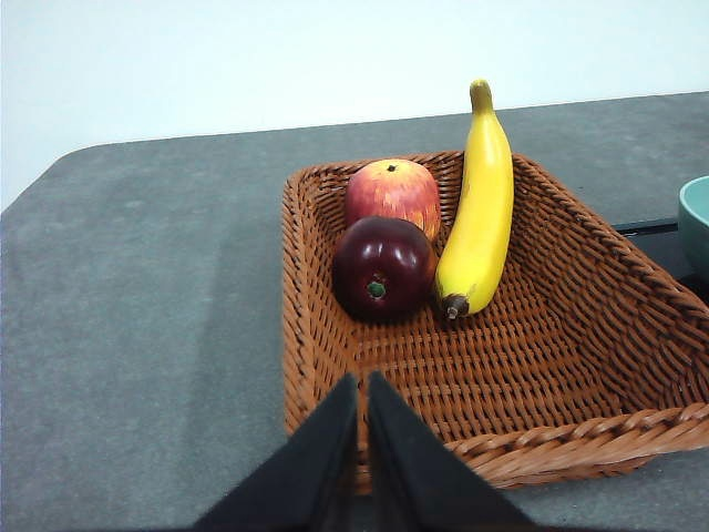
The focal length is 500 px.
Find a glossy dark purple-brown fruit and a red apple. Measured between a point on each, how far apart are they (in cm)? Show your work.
Glossy dark purple-brown fruit: pixel (384, 255), depth ≈ 28.8 cm
Red apple: pixel (392, 187), depth ≈ 34.1 cm
Gap across the image ≈ 4.8 cm
Depth gap = 34.1 - 28.8 = 5.3 cm
Straight-line distance = √(gap across the image² + depth gap²) = √(4.8² + 5.3²) = 7.2 cm
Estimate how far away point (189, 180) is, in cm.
55.9
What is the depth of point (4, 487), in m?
0.240
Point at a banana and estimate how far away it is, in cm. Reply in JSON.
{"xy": [469, 272], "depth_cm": 29.1}
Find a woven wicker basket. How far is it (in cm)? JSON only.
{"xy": [577, 377], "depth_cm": 27.1}
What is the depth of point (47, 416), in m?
0.277
